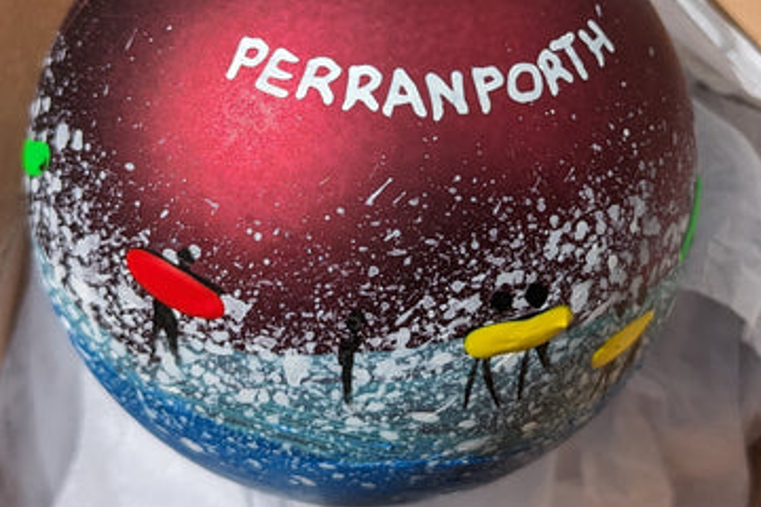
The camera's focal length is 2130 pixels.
Prompt: From where this photo was taken, how far away is the hand painted bauble at (358, 184) (millimeters)? A rough figure will do. Digits only.
Response: 238

